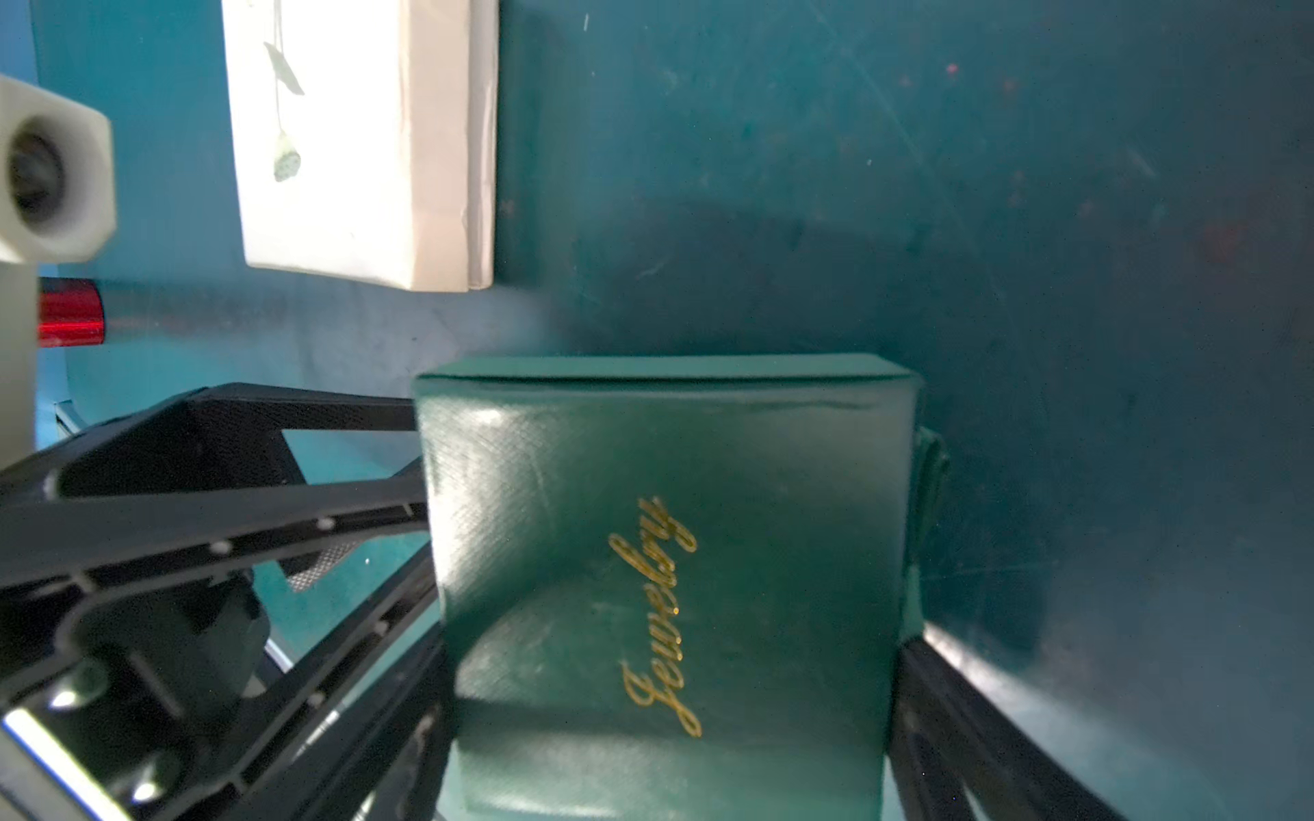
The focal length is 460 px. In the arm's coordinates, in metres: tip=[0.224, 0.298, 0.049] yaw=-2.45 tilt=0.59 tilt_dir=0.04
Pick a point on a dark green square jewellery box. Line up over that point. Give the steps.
Dark green square jewellery box: at (668, 508)
Going straight down, the gripper lands at: (680, 661)
Gap right in the picture: about 0.004 m
Gap up in the picture: about 0.037 m
Picture right, in the arm's axes = (cos(yaw), sin(yaw)) = (cos(-2.45), sin(-2.45)) = (-0.770, -0.638)
Picture up, in the arm's axes = (-sin(yaw), cos(yaw)) = (0.638, -0.770)
Move = gap right * picture right + gap up * picture up = 0.004 * (-0.770, -0.638) + 0.037 * (0.638, -0.770) = (0.021, -0.031) m
Goal = tip + move = (0.224, 0.298) + (0.021, -0.031) = (0.245, 0.267) m
Distance to move = sqrt(0.021^2 + (-0.031)^2) = 0.037 m
Already lined up (within 0.02 m)? 0.037 >= 0.02, so no
